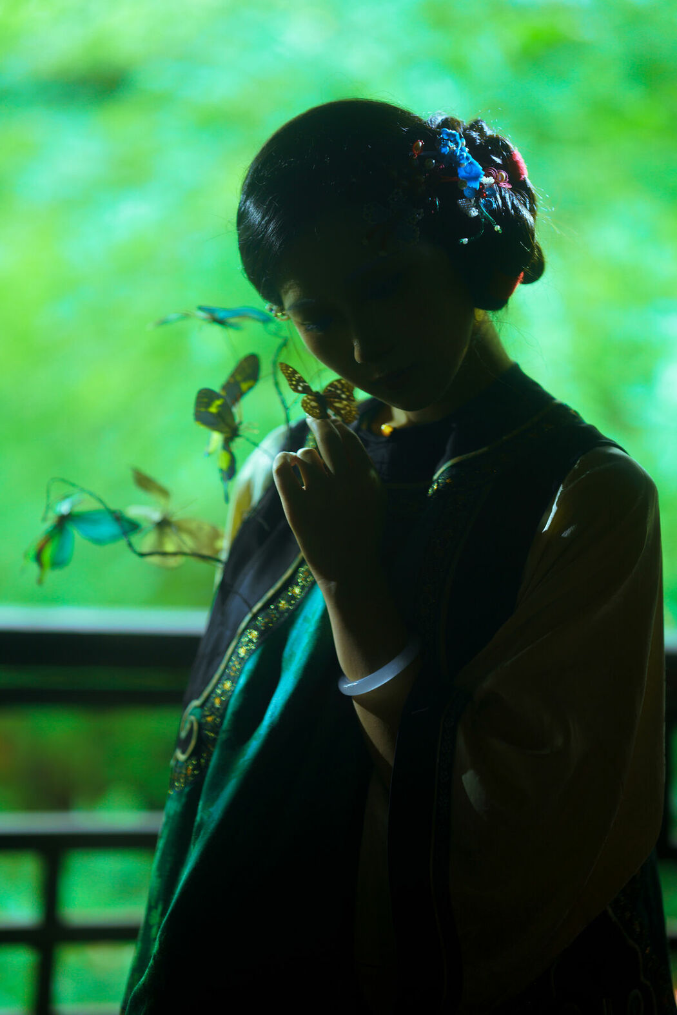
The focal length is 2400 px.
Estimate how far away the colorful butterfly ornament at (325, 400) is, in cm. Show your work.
Edges: (280, 370), (354, 390)
Physical size ≈ 6.1 cm
Apparent size = √((354 − 280)² + (390 − 370)²) = 77 px
Depth = focal length × physical size / apparent size = 2400 × 6.1 / 77 = 190.1 cm
